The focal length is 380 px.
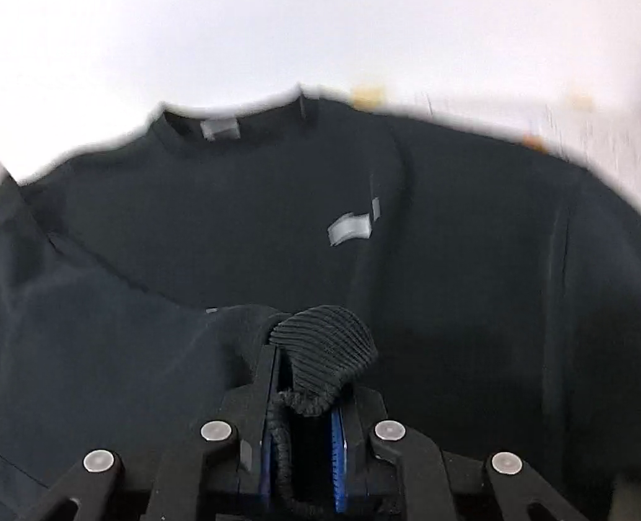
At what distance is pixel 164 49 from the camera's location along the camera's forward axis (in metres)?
0.360

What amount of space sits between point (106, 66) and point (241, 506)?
488mm

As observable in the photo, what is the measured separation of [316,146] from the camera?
1.036ft

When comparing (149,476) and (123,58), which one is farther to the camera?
(123,58)

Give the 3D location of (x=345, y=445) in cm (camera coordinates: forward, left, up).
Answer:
(7.8, -0.6, -4.1)

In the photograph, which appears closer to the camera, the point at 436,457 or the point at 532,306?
the point at 436,457

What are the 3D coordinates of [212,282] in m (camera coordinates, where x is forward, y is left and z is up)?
(0.235, 0.068, -0.014)

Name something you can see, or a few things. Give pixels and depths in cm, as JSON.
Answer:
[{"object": "sweatshirt", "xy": [450, 240], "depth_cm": 22.1}]

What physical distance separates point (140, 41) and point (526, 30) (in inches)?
16.54

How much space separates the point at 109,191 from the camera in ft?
1.077

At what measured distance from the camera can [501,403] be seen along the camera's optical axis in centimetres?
15.5

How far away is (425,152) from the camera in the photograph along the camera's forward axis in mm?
284

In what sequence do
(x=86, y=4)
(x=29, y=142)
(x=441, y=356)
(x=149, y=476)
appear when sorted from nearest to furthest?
(x=149, y=476) < (x=441, y=356) < (x=86, y=4) < (x=29, y=142)

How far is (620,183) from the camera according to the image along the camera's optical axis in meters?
0.227

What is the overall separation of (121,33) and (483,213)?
0.419 metres

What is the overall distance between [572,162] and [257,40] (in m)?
0.323

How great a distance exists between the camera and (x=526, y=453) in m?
0.138

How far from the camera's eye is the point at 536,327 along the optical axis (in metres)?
0.173
